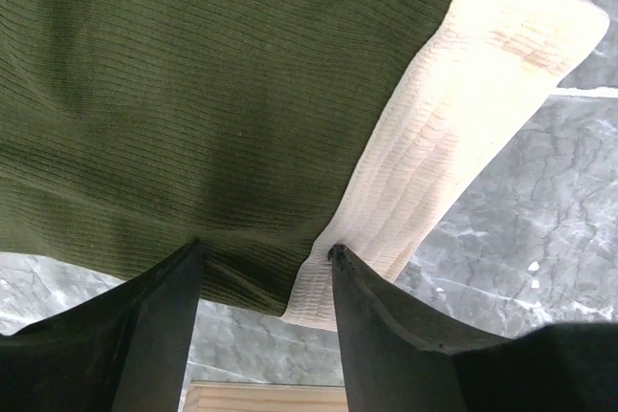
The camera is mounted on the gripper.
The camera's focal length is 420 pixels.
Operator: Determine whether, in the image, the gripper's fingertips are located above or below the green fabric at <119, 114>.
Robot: In the image, the gripper's fingertips are below the green fabric at <119, 114>.
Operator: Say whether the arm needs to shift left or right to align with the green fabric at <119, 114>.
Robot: Pretty sure it's left.
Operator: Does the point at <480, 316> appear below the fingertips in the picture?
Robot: Yes.
